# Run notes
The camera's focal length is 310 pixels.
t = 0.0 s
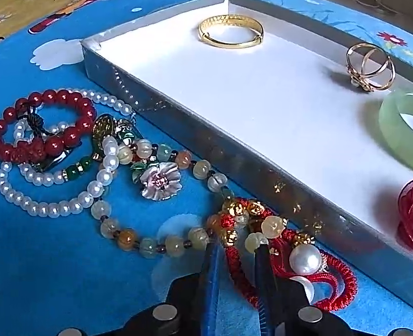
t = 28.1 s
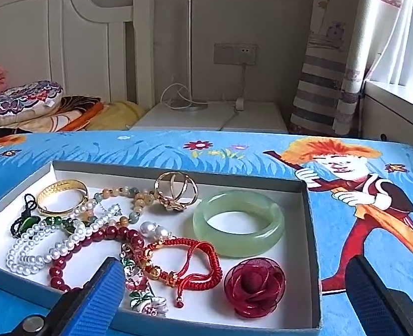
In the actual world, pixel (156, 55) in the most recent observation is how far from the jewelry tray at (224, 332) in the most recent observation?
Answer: Close to 49.5 in.
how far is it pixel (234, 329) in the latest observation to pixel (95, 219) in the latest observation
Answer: My estimate is 6.9 in.
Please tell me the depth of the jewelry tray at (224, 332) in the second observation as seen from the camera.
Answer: The camera is 5.8 in from the jewelry tray at (224, 332) in the second observation.
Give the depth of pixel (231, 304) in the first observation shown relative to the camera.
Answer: Close to 4.6 in.
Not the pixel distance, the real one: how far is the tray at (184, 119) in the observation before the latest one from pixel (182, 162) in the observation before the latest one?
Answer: Just about 0.9 in.
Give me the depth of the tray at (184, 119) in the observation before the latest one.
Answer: I'd estimate 6.0 in.
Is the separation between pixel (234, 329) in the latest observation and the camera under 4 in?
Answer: nope
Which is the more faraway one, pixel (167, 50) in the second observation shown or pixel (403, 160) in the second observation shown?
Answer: That's pixel (167, 50) in the second observation shown.
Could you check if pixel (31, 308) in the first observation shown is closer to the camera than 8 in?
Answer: yep
